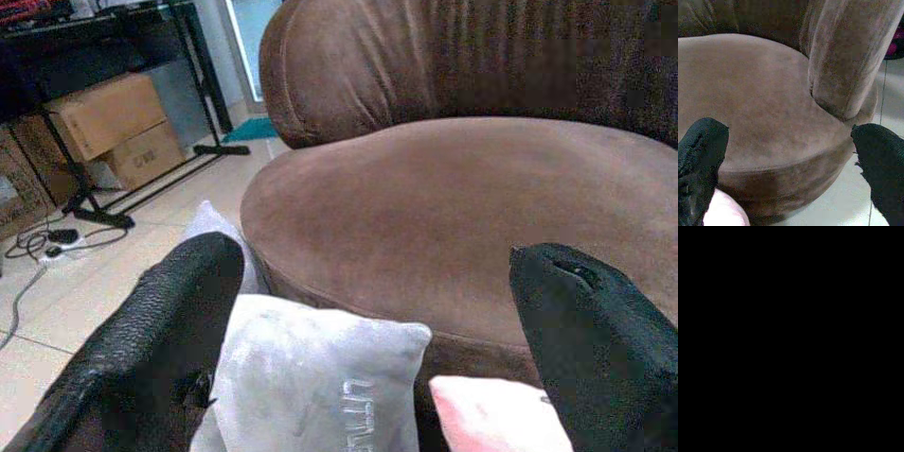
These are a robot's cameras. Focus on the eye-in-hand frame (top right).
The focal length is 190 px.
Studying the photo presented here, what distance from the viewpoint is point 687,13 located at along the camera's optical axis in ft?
2.149

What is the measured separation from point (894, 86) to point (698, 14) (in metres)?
1.045

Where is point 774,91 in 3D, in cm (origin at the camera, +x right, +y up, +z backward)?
(-3.6, 4.4, -40.4)

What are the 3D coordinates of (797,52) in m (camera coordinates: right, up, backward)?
(0.020, 0.184, -0.586)

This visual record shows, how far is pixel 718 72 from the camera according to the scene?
1.433 feet

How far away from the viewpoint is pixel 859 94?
1.099 feet

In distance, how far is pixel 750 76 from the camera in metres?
0.433

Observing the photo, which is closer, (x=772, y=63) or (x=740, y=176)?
(x=740, y=176)

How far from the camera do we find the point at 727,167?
0.975 feet

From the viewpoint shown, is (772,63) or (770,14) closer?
(772,63)

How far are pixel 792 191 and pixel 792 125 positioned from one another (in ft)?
0.468

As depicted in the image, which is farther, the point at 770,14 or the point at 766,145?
the point at 770,14

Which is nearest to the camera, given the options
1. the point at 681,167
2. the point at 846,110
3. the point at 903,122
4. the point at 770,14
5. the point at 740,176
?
the point at 681,167

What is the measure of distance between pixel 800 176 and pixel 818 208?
305mm

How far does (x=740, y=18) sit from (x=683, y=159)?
731 millimetres

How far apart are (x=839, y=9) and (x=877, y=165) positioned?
0.280m

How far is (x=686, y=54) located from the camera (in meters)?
0.497

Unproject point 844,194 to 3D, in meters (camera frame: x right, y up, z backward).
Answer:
(0.169, -0.259, -0.629)

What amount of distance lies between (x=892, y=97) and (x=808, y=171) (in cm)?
86.9

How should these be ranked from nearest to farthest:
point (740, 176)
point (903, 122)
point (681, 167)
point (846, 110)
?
point (681, 167) → point (740, 176) → point (846, 110) → point (903, 122)

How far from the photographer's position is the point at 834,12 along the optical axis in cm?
30.6

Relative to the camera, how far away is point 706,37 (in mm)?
655

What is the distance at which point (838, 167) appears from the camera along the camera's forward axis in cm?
44.3
